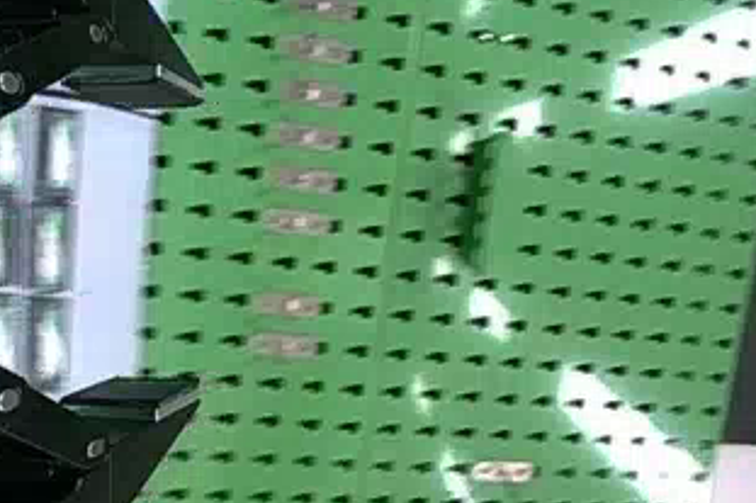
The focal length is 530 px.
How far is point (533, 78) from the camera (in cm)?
64.3
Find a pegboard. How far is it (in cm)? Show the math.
Position in the image: (458, 205)
Opposite edges: (151, 238), (754, 238)
Size in pixels = 754 - 151 = 603 px
Real size ~ 77.0 cm
Distance from the camera = focal length * real size / size in pixels = 530 * 77.0 / 603 = 67.7 cm
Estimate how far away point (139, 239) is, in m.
0.58
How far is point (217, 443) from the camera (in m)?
0.64
